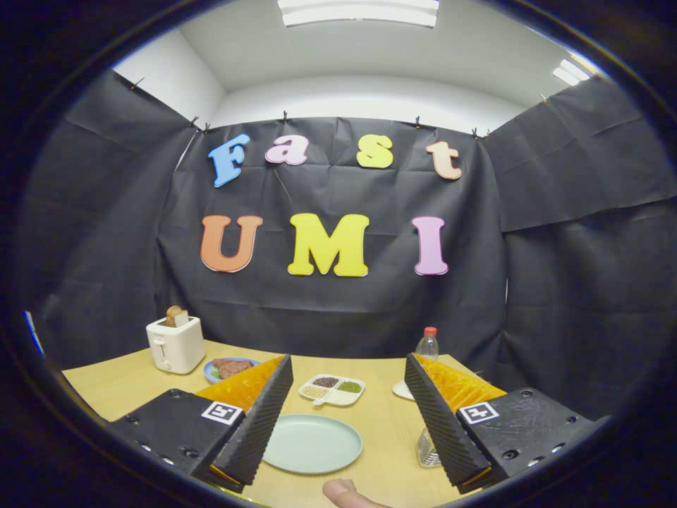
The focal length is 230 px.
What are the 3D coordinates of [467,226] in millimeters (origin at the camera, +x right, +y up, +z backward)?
(618, 159, -967)

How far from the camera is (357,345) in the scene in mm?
906

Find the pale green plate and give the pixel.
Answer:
(312, 443)

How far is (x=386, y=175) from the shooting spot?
1040 mm

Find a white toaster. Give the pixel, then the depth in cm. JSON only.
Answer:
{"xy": [175, 343], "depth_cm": 44.2}

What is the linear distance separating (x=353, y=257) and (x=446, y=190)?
609 mm

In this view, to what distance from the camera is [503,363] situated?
73.0cm

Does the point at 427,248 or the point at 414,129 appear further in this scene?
the point at 414,129

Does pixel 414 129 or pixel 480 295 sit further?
pixel 414 129

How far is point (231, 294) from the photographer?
2.985ft

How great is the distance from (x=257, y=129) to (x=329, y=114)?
16.69 inches

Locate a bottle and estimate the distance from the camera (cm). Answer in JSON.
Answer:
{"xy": [427, 346], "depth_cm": 47.7}

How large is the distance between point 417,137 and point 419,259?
807 millimetres

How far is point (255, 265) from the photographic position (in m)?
0.94

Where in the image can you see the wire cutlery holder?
(427,449)

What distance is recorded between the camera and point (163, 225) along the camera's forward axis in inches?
33.49

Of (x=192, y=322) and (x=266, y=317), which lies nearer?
(x=192, y=322)

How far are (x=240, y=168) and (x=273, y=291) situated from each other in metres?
0.70

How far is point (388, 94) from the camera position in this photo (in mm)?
1136

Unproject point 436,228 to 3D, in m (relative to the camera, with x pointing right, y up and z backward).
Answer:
(0.456, 0.137, -0.987)

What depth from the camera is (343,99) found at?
1121mm
